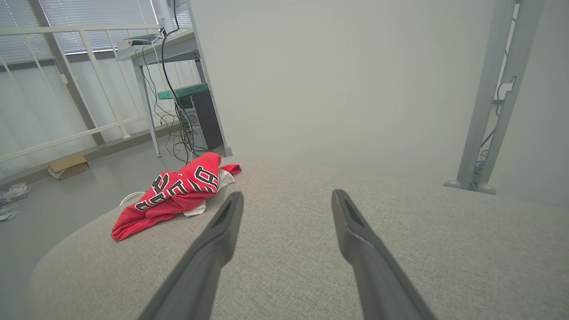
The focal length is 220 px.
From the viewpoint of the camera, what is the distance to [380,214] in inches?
11.43

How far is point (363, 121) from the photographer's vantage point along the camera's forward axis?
2.107ft

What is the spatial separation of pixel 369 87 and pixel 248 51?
1.458 ft

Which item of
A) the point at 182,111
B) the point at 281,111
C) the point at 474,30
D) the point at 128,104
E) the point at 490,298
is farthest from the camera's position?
the point at 128,104

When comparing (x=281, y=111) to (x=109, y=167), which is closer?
(x=281, y=111)

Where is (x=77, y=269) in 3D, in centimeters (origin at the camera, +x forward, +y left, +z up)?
(29.9, 29.5, -13.0)

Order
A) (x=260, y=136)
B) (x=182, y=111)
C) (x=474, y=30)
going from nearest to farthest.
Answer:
(x=474, y=30), (x=260, y=136), (x=182, y=111)

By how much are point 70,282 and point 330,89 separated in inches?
27.60

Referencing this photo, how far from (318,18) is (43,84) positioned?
220.3 centimetres

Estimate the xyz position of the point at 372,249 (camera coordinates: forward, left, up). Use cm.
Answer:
(7.2, -2.9, -2.4)

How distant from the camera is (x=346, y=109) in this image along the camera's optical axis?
2.152 ft

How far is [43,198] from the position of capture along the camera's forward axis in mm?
1356

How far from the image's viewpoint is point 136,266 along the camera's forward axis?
27.7 centimetres

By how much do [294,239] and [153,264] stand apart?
7.13 inches

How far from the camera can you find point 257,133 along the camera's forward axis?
91.5cm

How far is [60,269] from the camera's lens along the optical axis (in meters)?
0.310

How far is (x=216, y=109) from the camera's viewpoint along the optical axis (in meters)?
0.987

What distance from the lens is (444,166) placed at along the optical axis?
1.876ft

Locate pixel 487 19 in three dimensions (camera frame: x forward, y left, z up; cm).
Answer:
(40.9, -40.2, 31.5)

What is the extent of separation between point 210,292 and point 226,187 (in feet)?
1.181

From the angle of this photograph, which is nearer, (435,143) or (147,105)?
(435,143)

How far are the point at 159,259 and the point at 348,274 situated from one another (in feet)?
0.766

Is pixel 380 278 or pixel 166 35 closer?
pixel 380 278
